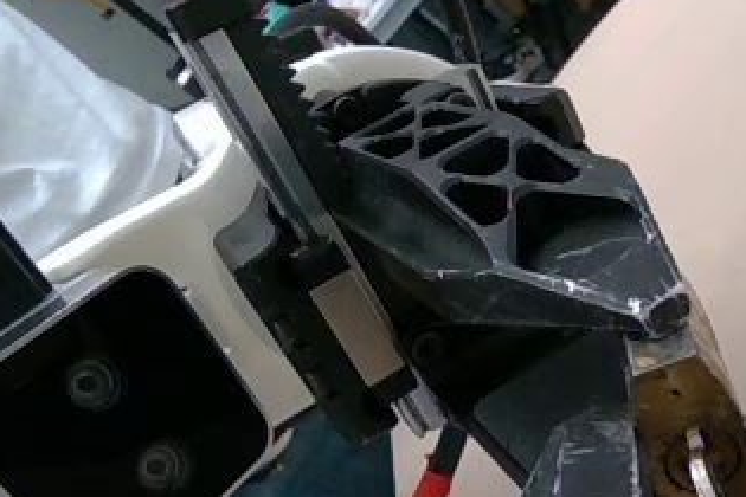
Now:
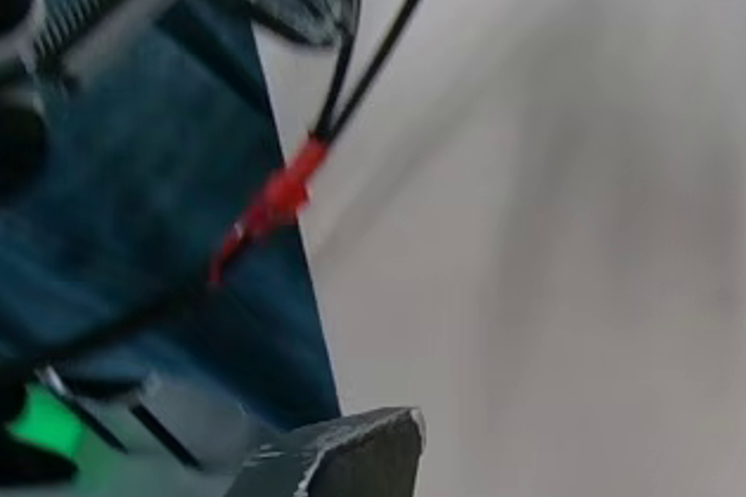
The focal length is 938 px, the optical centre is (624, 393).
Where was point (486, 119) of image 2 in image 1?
hidden
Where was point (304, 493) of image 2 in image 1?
on the gripper
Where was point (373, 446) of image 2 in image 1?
on the gripper
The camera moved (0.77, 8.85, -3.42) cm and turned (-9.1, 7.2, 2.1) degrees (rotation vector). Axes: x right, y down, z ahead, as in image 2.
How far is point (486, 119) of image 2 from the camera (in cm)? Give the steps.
Same point in image 1: hidden, so can't triangulate
Depth by eye ~ 36.4 cm
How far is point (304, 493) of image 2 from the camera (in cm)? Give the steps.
Same point in image 1: it moves with the camera, so can't triangulate
Depth by eye ~ 7.0 cm
